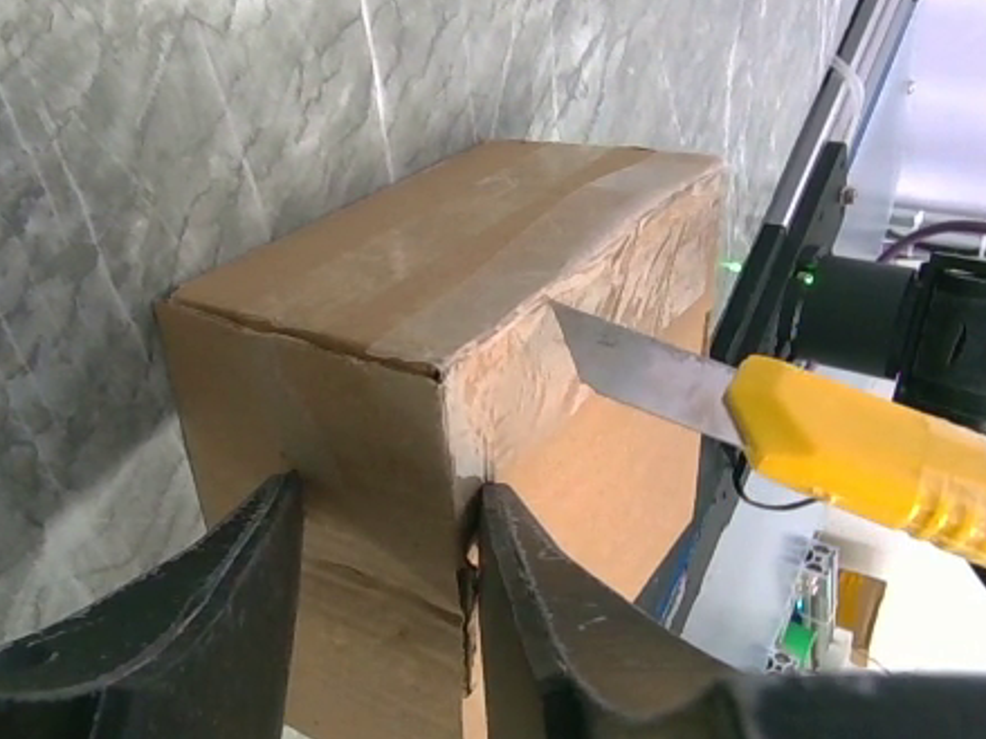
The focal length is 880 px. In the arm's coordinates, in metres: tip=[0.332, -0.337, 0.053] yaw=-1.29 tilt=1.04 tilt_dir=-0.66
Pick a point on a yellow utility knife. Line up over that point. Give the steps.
Yellow utility knife: pixel (924, 477)
Spot straight below the gripper: (218, 438)
Gap right in the image ≈ 0.028 m
Gap up in the image ≈ 0.016 m, after correcting for the viewing angle (in raw pixels, the point is below the landing spot)
Image right, in the arm's axes = (cos(yaw), sin(yaw)) = (cos(-1.29), sin(-1.29)) = (0.277, -0.961)
Image up, in the arm's axes = (-sin(yaw), cos(yaw)) = (0.961, 0.277)
Move = gap right · image right + gap up · image up = 0.028 · (0.277, -0.961) + 0.016 · (0.961, 0.277) = (0.023, -0.022) m
New position = tip + move = (0.332, -0.337) + (0.023, -0.022) = (0.355, -0.359) m
Distance to move = √(0.023² + (-0.022)²) = 0.032 m
Lined up before the move (within 0.02 m)? 0.032 ≥ 0.02, so no
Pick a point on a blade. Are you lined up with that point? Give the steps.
Blade: pixel (647, 376)
Spot straight below the gripper: (218, 438)
Gap right in the image ≈ 0.019 m
Gap up in the image ≈ 0.025 m
Image right, in the arm's axes = (cos(yaw), sin(yaw)) = (cos(-1.29), sin(-1.29)) = (0.277, -0.961)
Image up, in the arm's axes = (-sin(yaw), cos(yaw)) = (0.961, 0.277)
Move = gap right · image right + gap up · image up = 0.019 · (0.277, -0.961) + 0.025 · (0.961, 0.277) = (0.029, -0.011) m
New position = tip + move = (0.332, -0.337) + (0.029, -0.011) = (0.361, -0.348) m
Distance to move = √(0.029² + (-0.011)²) = 0.031 m
Lined up (within 0.02 m)? 0.031 ≥ 0.02, so no
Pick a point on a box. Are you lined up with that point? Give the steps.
Box: pixel (378, 353)
Spot straight below the gripper: (218, 438)
Gap right in the image ≈ -0.012 m, after correcting for the viewing angle (in raw pixels, the point is right of the landing spot)
Gap up in the image ≈ 0.031 m
Image right, in the arm's axes = (cos(yaw), sin(yaw)) = (cos(-1.29), sin(-1.29)) = (0.277, -0.961)
Image up, in the arm's axes = (-sin(yaw), cos(yaw)) = (0.961, 0.277)
Move = gap right · image right + gap up · image up = -0.012 · (0.277, -0.961) + 0.031 · (0.961, 0.277) = (0.026, 0.020) m
New position = tip + move = (0.332, -0.337) + (0.026, 0.020) = (0.358, -0.317) m
Distance to move = √(0.026² + 0.020²) = 0.033 m
Lined up (within 0.02 m)? 0.033 ≥ 0.02, so no
